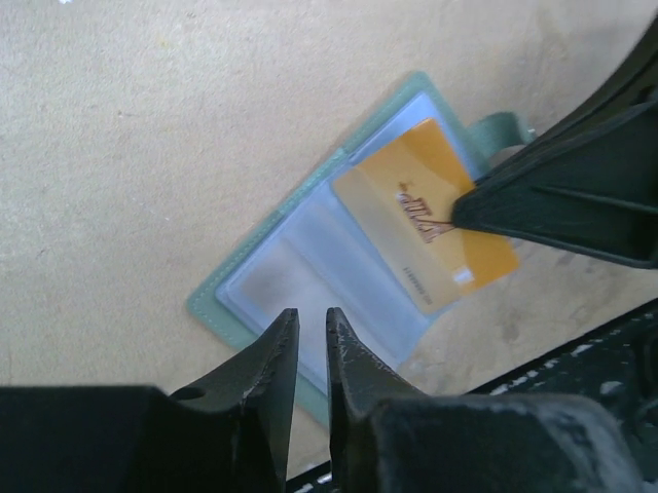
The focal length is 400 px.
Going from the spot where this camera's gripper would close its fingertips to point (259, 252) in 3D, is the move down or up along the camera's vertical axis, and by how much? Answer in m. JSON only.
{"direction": "up", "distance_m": 0.024}

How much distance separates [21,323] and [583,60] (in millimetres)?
323

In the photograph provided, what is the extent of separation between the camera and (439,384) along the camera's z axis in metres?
0.23

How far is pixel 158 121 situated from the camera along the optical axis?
164 millimetres

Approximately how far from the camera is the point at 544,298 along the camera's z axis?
0.25 metres

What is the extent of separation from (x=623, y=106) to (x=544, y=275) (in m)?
0.13

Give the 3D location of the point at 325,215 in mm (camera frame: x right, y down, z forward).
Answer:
(-4, -17, 191)

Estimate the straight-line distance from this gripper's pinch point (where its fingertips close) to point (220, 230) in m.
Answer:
0.06

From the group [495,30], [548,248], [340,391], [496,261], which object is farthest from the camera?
[548,248]

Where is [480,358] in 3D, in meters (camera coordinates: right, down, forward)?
(0.086, 0.064, 0.234)

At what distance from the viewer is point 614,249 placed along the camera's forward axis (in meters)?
0.16

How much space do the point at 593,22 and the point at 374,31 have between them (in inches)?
5.95

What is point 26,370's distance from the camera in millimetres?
155

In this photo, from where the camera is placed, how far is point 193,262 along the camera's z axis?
0.17m

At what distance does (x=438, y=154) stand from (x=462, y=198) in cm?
2.2

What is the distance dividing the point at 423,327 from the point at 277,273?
0.08 m

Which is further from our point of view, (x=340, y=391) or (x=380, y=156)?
(x=380, y=156)

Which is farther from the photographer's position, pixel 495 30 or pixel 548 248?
pixel 548 248

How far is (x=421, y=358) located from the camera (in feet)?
0.72

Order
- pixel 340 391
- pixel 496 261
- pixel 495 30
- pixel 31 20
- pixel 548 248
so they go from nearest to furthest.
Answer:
pixel 340 391, pixel 31 20, pixel 496 261, pixel 495 30, pixel 548 248

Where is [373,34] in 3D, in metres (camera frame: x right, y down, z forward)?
(0.019, -0.105, 0.194)

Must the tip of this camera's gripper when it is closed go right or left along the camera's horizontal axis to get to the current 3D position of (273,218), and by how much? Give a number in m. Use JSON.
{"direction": "left", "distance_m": 0.019}

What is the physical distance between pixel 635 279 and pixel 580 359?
74mm

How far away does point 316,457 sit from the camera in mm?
203

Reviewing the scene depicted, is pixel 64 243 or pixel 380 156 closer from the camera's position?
pixel 64 243

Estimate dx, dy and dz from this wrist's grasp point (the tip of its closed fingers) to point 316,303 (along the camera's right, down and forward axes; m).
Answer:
(-0.001, 0.001, 0.045)

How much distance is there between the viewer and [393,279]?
199 millimetres
